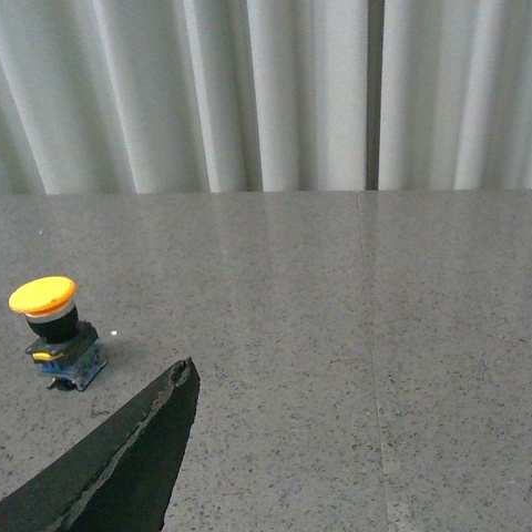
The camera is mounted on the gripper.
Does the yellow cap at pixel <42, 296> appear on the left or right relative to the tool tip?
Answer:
left
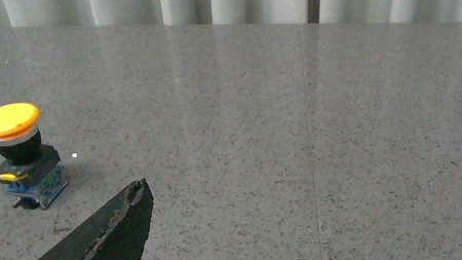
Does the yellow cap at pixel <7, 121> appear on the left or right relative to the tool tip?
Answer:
left
